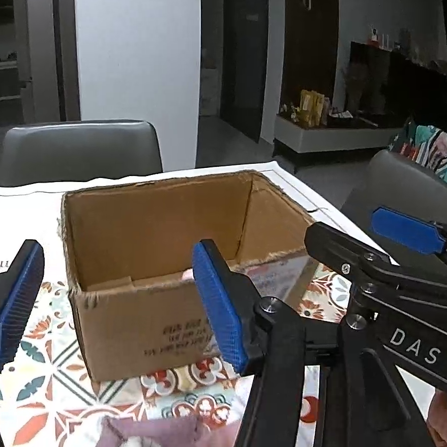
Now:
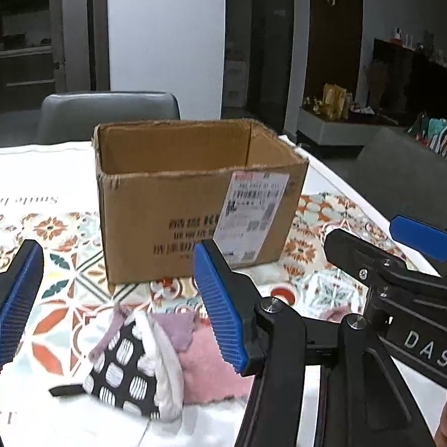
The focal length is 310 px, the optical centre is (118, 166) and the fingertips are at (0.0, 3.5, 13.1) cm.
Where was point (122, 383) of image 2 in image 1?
out of view
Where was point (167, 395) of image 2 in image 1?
out of view
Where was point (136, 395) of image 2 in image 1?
out of view
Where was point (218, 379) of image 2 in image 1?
out of view
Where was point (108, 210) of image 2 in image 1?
[85, 324]
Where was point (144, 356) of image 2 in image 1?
out of view
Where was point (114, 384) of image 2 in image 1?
out of view
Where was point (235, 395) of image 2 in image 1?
out of view
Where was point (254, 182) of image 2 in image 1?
[269, 273]
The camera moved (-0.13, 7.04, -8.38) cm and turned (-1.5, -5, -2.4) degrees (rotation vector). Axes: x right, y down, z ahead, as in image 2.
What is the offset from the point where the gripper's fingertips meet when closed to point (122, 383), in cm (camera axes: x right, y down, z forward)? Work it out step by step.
Match in image 1: out of view, so can't triangulate
Depth ≈ 20.0 cm
Right of the camera ≈ 0.3 cm
Down from the camera ≈ 17.1 cm
From the fingertips = (right, down, depth) − fingertips = (0.3, 17.1, 20.0) − (0.0, 3.5, 13.1) = (0.3, 13.6, 6.9) cm
Would the fingertips close on that exact spot? no
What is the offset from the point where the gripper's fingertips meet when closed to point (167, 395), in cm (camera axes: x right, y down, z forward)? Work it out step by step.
Match in image 1: out of view, so can't triangulate
Depth ≈ 17.7 cm
Right of the camera ≈ 3.5 cm
Down from the camera ≈ 16.6 cm
From the fingertips = (right, down, depth) − fingertips = (3.5, 16.6, 17.7) − (0.0, 3.5, 13.1) = (3.5, 13.1, 4.6) cm
Would the fingertips close on that exact spot? no
